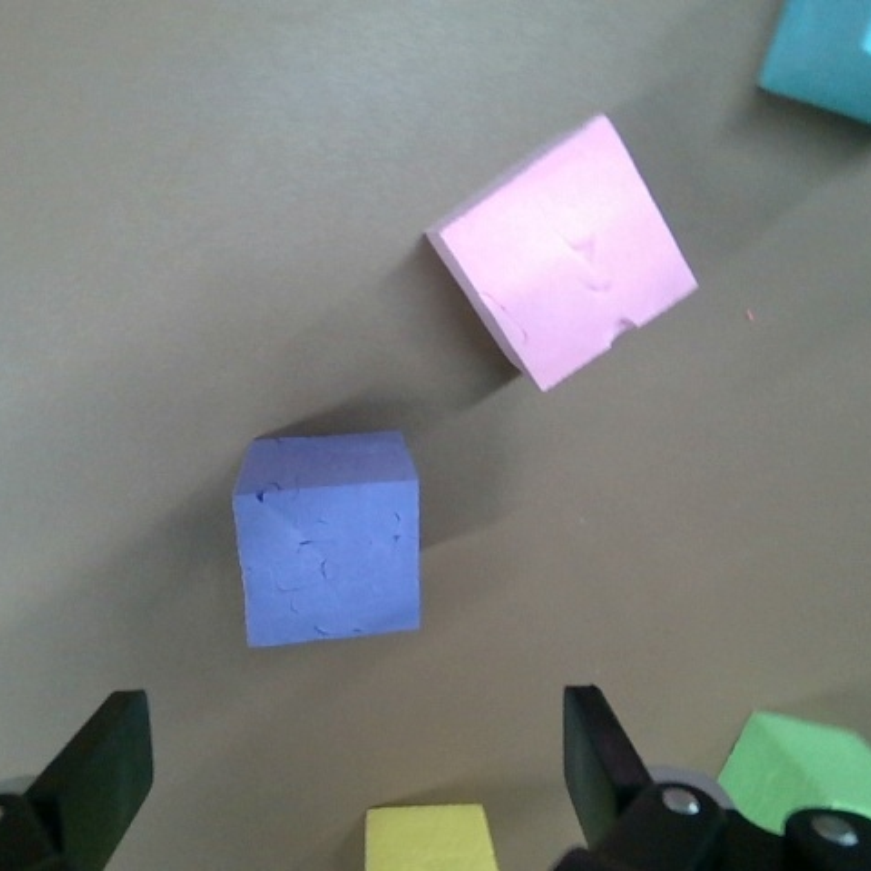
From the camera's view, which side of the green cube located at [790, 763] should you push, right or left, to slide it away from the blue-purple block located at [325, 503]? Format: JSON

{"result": "left"}

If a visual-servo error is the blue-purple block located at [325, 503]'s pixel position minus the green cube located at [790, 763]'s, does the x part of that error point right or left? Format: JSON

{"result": "left"}

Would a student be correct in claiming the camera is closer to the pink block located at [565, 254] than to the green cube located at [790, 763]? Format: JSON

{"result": "yes"}

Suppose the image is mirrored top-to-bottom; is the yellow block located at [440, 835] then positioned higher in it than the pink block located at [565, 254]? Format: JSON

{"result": "yes"}

